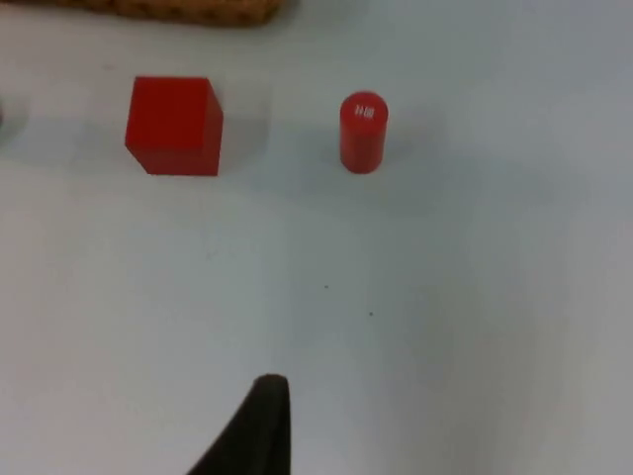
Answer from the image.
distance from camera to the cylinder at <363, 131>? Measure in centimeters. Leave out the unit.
35.6
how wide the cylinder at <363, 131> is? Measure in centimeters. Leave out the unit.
2.7
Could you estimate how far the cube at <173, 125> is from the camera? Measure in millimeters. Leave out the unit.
378
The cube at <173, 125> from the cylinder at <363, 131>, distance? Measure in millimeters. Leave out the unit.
119
